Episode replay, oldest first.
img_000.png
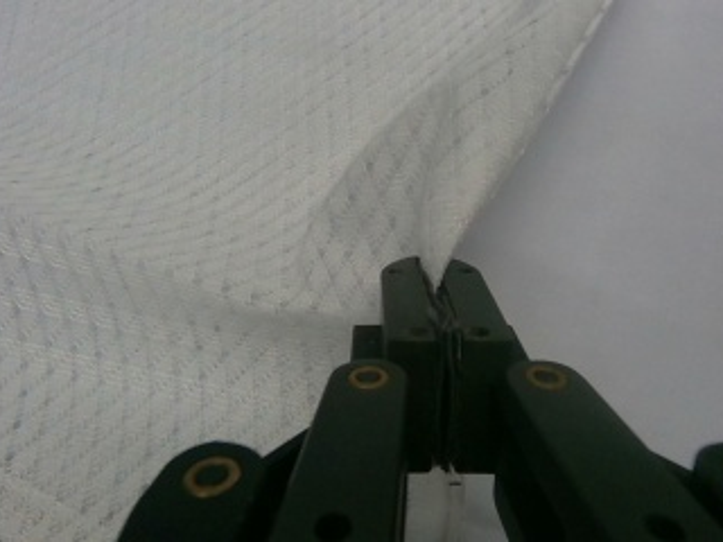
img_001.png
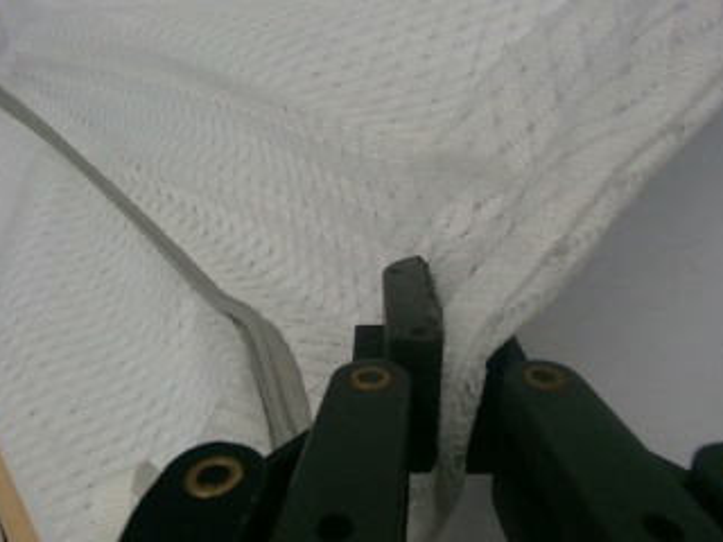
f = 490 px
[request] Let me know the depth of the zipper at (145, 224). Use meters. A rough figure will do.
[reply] 0.19 m
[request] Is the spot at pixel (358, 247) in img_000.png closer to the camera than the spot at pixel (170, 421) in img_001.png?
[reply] yes
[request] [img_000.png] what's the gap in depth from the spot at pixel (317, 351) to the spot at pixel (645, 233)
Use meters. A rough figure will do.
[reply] 0.03 m
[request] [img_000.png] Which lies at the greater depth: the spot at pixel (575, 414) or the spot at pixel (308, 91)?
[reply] the spot at pixel (308, 91)
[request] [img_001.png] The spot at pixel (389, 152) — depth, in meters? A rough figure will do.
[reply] 0.14 m
